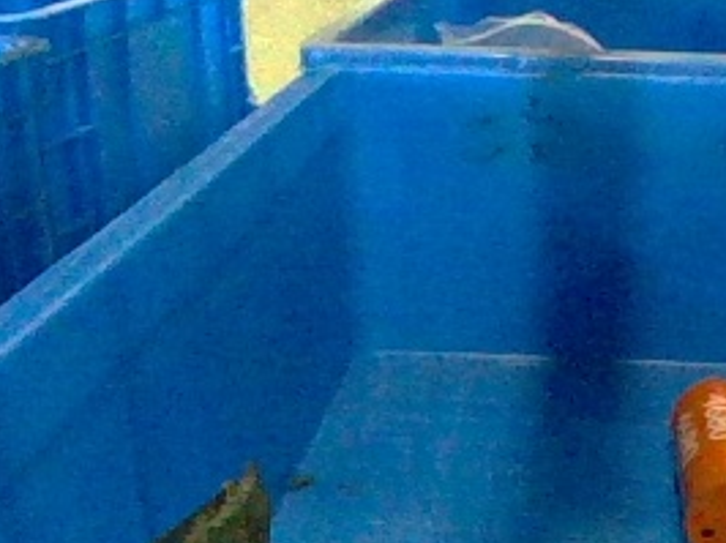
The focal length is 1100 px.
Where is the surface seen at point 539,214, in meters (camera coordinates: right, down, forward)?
(0.090, -0.029, 0.556)

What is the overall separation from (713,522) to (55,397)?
0.251m

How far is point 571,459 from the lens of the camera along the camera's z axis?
1.635ft

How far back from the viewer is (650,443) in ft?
1.653

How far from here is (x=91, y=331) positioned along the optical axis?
0.299m

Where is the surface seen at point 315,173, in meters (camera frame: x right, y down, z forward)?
(-0.020, -0.045, 0.511)

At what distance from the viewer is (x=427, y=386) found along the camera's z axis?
563 mm

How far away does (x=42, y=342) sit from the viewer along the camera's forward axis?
27.5 centimetres

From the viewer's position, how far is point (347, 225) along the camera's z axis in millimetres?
567

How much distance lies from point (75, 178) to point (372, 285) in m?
0.238

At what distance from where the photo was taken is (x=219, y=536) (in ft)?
0.309

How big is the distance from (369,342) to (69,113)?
0.258 m

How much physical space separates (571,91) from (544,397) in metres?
0.154

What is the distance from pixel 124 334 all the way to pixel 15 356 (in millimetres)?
54

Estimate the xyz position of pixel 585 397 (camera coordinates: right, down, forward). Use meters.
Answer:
(0.113, 0.064, 0.545)

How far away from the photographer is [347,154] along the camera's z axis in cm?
55.9

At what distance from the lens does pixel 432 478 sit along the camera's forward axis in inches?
19.42

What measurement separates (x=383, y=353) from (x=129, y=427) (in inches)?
11.12
